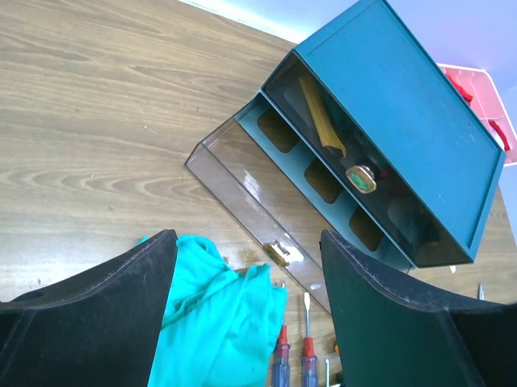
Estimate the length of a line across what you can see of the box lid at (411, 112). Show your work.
Real size ≈ 32.1 cm
Opposite edges: (334, 19), (490, 206)
Size in the image = √((490 − 334)² + (206 − 19)²) = 244 px
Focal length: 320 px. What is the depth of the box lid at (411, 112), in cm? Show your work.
Depth = focal length × real size / size in the image = 320 × 32.1 / 244 = 42.1 cm
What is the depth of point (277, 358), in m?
0.389
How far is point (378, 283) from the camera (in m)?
0.084
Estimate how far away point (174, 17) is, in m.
0.473
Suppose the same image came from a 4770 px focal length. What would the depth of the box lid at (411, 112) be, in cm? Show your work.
Depth = focal length × real size / size in the image = 4770 × 32.1 / 244 = 627.5 cm
